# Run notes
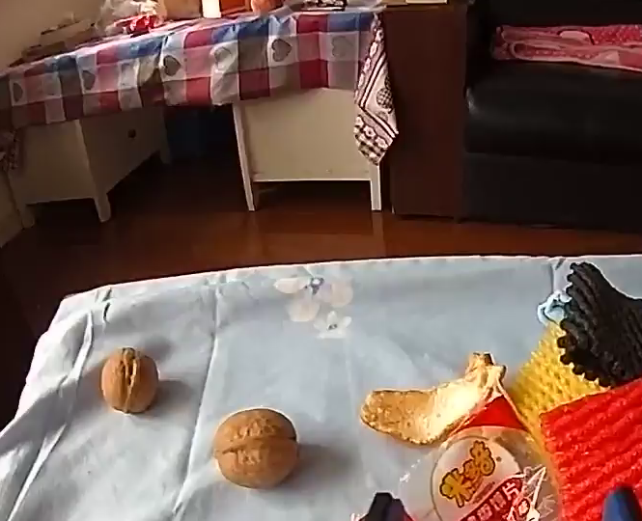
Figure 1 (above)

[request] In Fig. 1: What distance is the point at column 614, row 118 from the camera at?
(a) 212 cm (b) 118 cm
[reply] (b) 118 cm
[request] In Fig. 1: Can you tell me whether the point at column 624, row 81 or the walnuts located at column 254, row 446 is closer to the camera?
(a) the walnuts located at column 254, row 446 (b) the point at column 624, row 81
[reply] (a) the walnuts located at column 254, row 446
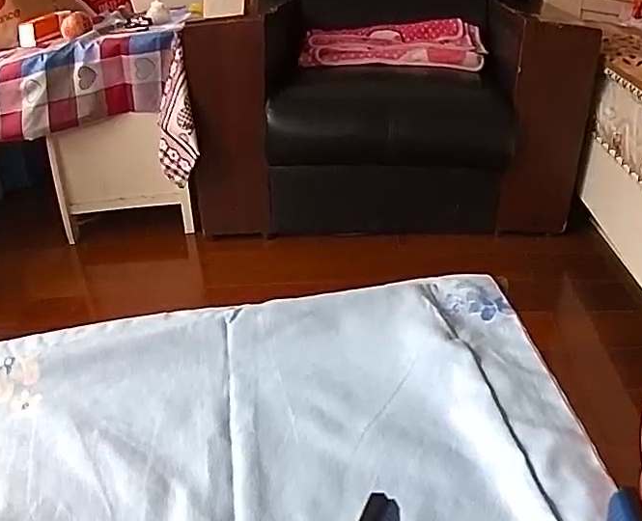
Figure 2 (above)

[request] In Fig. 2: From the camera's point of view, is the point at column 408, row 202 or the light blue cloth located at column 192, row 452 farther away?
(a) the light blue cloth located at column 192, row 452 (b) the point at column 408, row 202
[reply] (b) the point at column 408, row 202
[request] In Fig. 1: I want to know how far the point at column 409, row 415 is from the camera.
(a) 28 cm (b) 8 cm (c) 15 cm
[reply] (a) 28 cm
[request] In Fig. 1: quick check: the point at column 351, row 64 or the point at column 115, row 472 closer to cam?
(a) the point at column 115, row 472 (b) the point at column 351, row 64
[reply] (a) the point at column 115, row 472
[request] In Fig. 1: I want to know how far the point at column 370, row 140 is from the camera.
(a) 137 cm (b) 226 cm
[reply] (a) 137 cm
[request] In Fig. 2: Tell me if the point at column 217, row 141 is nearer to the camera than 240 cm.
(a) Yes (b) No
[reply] (a) Yes
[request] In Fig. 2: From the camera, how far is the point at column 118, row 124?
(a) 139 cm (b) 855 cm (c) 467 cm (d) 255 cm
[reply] (a) 139 cm
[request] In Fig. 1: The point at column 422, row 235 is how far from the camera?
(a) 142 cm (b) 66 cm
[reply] (a) 142 cm
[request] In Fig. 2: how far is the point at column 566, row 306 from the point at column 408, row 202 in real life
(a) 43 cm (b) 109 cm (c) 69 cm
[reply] (a) 43 cm
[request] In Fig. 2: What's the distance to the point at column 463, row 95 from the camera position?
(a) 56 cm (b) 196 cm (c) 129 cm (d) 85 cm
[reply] (c) 129 cm
